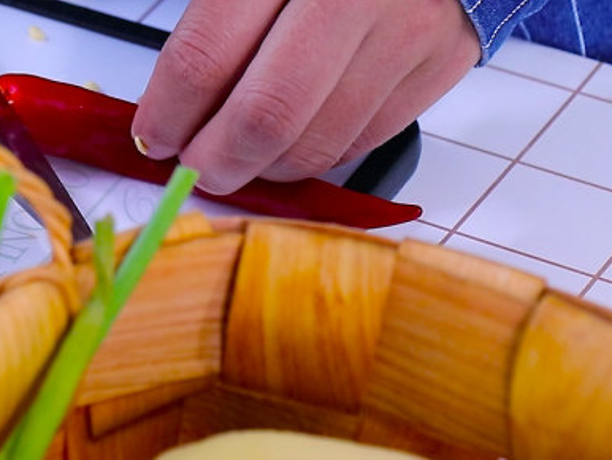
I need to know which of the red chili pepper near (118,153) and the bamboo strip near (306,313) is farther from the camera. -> the red chili pepper
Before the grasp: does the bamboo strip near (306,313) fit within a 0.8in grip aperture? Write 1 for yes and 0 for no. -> 0
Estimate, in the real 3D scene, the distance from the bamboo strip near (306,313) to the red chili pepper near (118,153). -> roughly 20.2cm
